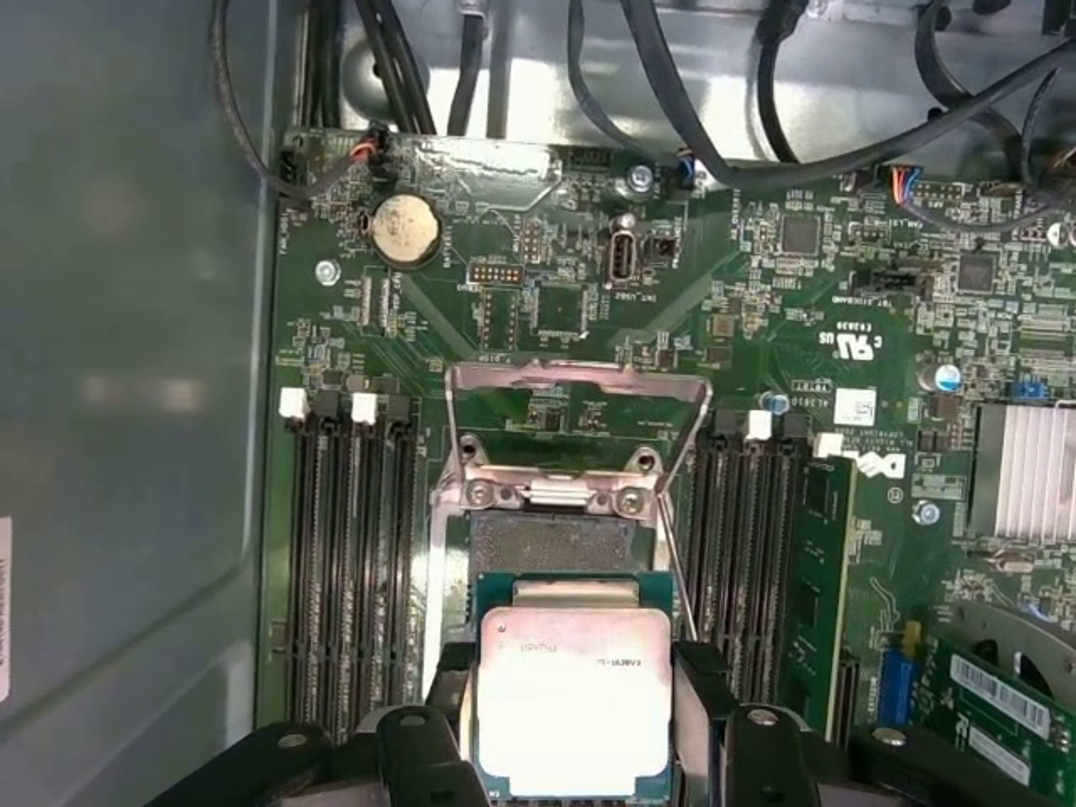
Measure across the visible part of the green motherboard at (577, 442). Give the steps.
Physical size ≈ 22.6 cm
Endpoints: (267, 433), (973, 454)
Apparent size = √((973 − 267)² + (454 − 433)²) = 706 px
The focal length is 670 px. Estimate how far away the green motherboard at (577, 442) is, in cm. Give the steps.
Depth = focal length × physical size ÷ apparent size = 670 × 22.6 ÷ 706 = 21.4 cm
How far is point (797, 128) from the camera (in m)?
0.219
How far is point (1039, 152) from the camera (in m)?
0.219
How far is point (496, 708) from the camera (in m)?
0.148
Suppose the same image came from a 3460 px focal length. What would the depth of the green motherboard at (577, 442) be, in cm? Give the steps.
Depth = focal length × physical size ÷ apparent size = 3460 × 22.6 ÷ 706 = 110.8 cm
